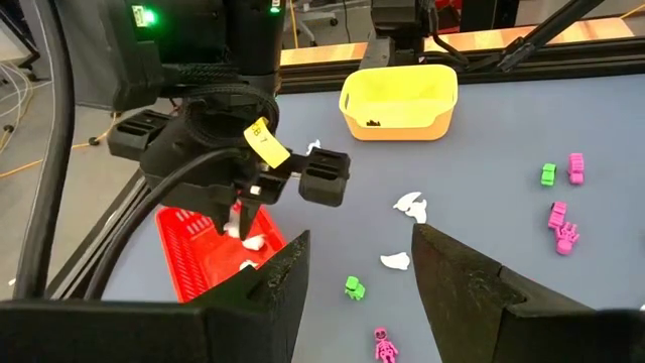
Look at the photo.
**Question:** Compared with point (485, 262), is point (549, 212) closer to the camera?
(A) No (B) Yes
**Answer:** (A)

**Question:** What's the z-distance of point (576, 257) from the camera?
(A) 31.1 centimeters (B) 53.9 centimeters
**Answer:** (A)

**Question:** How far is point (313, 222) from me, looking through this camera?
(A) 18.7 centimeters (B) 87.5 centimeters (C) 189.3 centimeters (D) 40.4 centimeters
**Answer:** (D)

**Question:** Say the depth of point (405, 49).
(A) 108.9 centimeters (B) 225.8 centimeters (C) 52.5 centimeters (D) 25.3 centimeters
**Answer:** (C)

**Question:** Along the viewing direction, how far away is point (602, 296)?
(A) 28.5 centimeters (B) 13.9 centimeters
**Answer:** (A)

